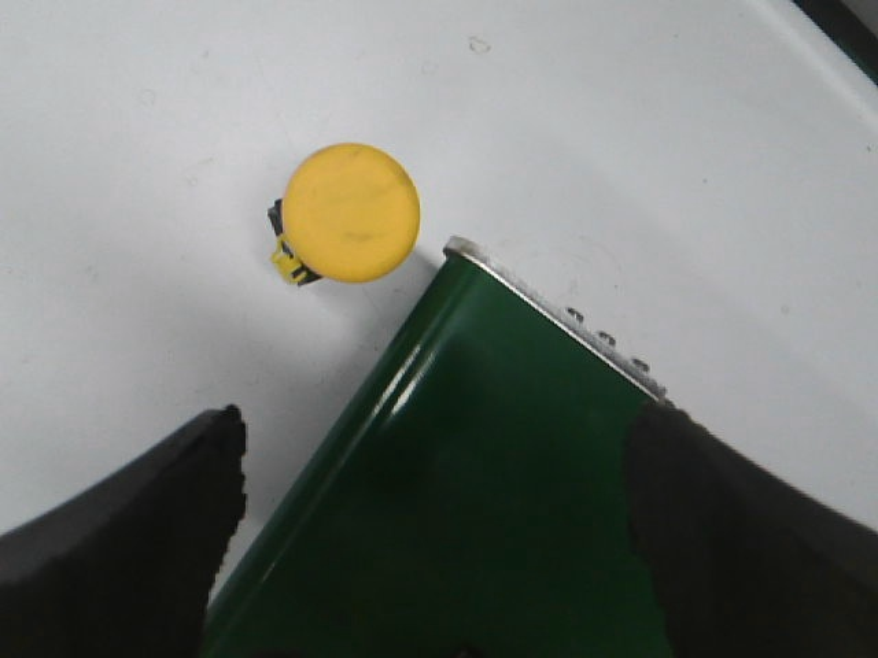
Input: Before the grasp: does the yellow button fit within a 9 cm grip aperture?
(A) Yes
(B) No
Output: A
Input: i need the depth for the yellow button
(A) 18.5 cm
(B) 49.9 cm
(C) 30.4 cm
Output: A
